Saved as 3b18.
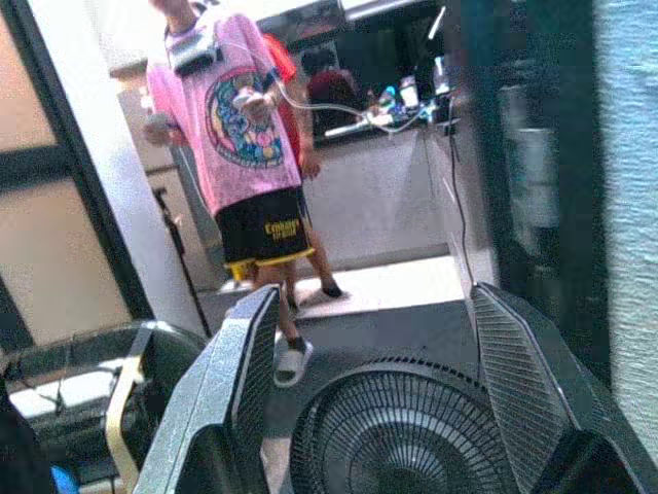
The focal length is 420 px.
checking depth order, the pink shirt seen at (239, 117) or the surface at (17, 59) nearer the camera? surface at (17, 59)
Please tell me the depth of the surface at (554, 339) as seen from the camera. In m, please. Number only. 0.081
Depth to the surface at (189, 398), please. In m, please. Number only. 0.072
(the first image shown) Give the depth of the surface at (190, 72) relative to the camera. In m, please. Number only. 1.274
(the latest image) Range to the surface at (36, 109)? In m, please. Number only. 0.979
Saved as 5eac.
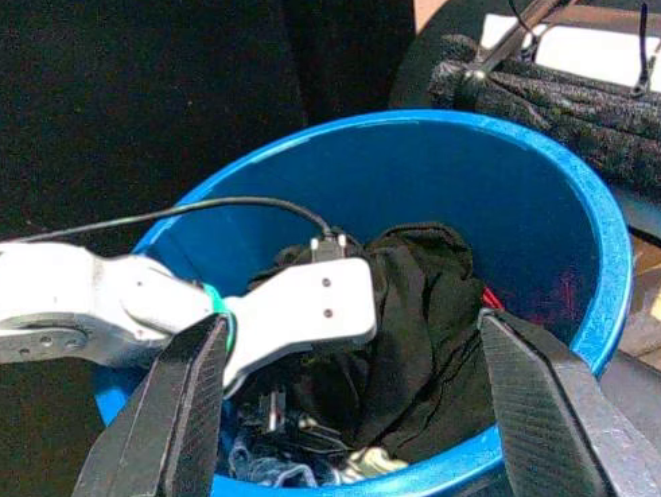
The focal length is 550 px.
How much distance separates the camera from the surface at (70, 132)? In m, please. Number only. 0.458
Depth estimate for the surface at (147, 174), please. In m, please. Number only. 0.508
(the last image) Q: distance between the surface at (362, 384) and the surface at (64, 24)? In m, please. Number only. 0.360
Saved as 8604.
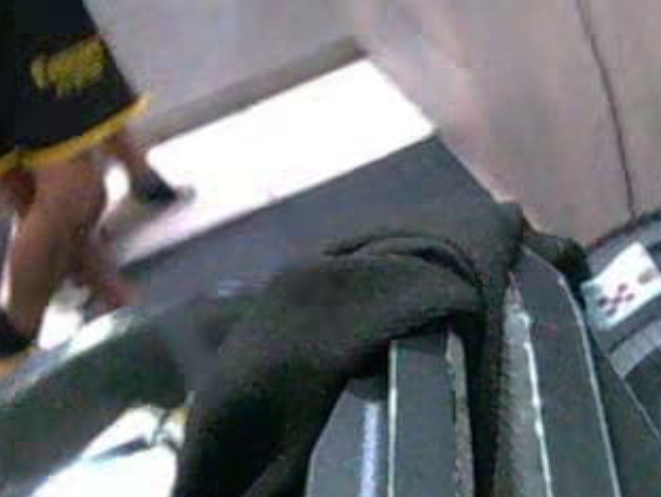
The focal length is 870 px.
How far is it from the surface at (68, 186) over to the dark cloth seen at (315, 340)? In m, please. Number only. 1.294
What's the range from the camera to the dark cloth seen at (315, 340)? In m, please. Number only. 0.087
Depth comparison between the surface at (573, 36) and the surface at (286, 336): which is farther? surface at (573, 36)
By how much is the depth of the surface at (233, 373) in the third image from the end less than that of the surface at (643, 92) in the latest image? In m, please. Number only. 0.737
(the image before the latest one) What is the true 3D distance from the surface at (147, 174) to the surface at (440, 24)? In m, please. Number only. 0.311
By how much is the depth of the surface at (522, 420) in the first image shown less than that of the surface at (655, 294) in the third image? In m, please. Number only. 0.426
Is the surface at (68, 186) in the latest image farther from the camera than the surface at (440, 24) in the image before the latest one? Yes.
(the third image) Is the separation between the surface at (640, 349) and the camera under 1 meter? Yes.
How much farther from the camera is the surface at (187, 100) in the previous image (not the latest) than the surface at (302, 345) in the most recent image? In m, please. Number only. 0.403
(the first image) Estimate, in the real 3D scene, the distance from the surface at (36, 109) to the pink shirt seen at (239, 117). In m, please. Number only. 0.528
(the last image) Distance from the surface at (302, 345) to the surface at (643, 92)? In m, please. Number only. 0.803
